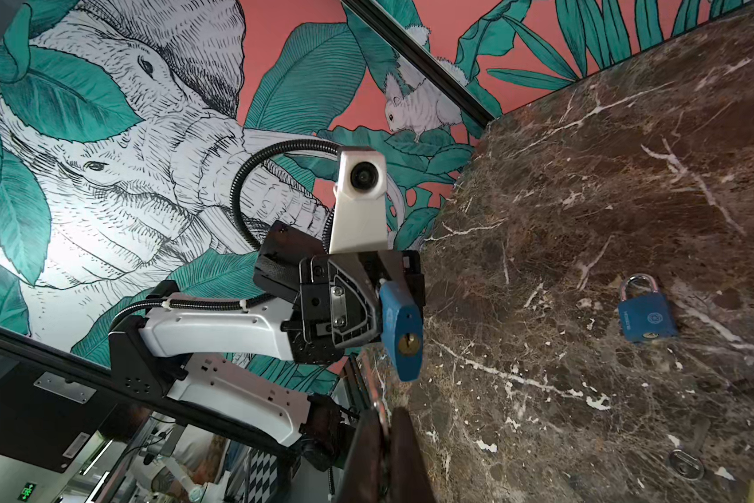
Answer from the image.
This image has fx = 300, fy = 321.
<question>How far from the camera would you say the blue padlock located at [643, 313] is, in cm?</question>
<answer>The depth is 27.3 cm.</answer>
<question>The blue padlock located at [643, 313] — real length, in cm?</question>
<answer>Around 6.4 cm, longest side.</answer>
